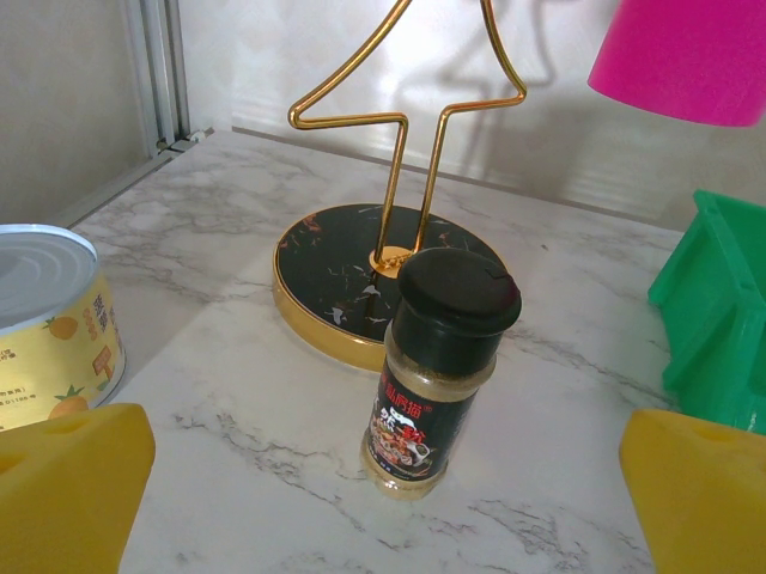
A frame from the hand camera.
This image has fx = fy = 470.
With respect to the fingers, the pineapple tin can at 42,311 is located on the left.
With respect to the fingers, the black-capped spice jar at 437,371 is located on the right.
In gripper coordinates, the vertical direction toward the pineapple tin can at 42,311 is down.
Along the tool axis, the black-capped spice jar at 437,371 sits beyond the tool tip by 2.0 in.
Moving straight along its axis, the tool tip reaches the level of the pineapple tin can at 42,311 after 2.9 in.
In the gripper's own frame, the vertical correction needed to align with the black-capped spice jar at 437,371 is 1.1 in down.
